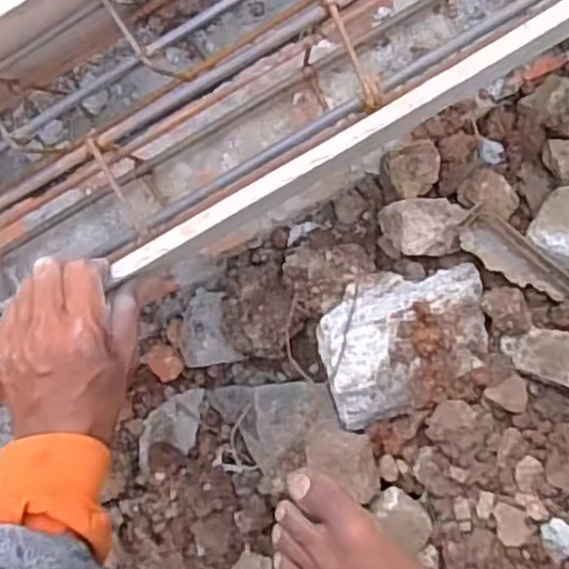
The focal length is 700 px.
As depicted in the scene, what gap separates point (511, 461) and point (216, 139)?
38.5 centimetres

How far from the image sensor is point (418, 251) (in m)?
0.615

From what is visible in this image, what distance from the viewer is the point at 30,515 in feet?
1.369

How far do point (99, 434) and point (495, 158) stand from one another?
422mm

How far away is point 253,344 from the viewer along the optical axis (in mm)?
666

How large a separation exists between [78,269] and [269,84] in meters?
0.310

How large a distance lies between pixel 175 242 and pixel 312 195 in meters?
0.224

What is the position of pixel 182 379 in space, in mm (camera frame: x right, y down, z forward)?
(-107, 92, 768)

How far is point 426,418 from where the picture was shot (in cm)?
62.1

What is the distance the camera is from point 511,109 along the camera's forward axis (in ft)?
2.133

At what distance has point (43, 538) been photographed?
0.411 meters

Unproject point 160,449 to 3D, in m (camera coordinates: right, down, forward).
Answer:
(-0.127, 0.158, 0.759)

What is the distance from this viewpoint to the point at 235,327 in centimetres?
67.9

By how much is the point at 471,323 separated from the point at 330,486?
176 millimetres

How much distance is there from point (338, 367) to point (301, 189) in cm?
18.3

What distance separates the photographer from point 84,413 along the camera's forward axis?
45.8 cm

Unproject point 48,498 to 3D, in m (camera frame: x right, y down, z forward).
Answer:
(-0.132, 0.114, 0.423)

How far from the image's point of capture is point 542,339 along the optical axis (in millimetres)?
610
